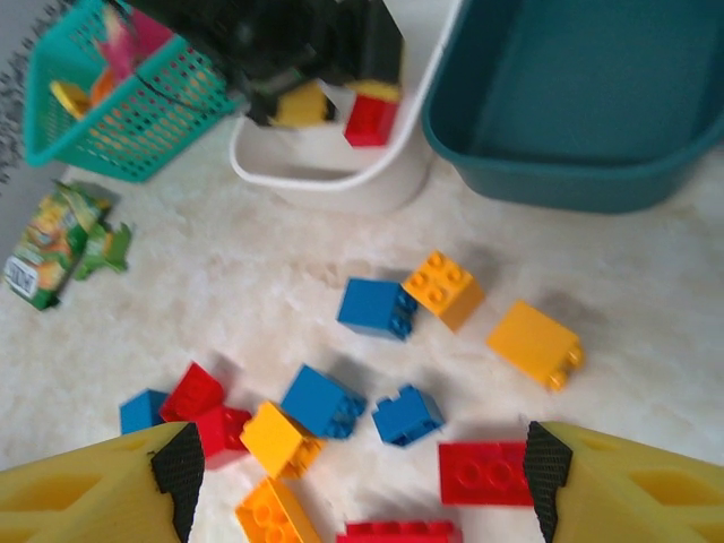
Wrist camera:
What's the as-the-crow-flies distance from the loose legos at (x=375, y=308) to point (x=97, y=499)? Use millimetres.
229 mm

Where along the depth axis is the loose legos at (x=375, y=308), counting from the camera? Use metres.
0.285 m

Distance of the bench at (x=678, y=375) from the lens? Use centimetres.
22.8 cm

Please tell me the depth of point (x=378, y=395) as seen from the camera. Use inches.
11.6 in

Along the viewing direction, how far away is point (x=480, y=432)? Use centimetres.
25.9 cm

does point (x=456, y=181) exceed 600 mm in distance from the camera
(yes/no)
no

